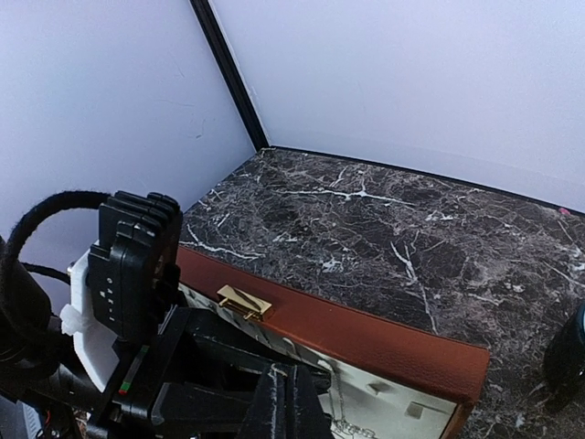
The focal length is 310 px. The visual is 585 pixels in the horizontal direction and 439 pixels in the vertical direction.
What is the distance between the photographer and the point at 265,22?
55.8cm

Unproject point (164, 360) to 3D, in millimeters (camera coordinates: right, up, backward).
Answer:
(-56, -65, -129)

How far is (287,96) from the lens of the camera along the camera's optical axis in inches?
26.52

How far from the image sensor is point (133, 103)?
1.951ft

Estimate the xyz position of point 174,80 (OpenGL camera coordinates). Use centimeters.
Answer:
(-25.4, 32.1, -64.5)

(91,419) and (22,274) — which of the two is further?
(22,274)

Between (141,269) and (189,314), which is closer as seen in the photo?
(141,269)

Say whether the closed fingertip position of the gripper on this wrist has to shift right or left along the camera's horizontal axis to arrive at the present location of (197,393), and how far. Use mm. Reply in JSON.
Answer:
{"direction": "left", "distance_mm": 38}

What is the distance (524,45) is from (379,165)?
14.38 inches

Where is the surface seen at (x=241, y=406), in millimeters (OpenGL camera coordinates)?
(-18, -80, -118)

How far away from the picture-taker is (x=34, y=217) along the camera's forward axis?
0.08 m

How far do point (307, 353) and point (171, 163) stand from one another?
0.66 metres

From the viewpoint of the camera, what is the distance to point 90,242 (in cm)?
59.7

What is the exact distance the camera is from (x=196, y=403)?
0.11m

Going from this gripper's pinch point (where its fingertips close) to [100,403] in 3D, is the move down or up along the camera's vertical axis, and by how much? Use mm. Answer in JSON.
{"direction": "down", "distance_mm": 29}

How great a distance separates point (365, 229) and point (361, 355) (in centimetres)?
37.4

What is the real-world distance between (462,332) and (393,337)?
0.825ft

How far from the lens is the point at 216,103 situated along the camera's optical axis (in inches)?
29.16

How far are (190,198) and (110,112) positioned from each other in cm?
29.4

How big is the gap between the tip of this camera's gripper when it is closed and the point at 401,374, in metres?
0.05

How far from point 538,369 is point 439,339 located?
0.856ft

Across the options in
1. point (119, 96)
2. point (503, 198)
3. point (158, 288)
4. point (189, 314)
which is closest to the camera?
point (158, 288)

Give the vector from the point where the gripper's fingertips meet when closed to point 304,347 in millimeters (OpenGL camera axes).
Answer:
(9, -4, -38)

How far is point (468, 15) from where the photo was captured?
311 mm

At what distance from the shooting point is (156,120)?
644mm

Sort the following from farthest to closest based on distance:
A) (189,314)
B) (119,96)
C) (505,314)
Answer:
(119,96), (505,314), (189,314)
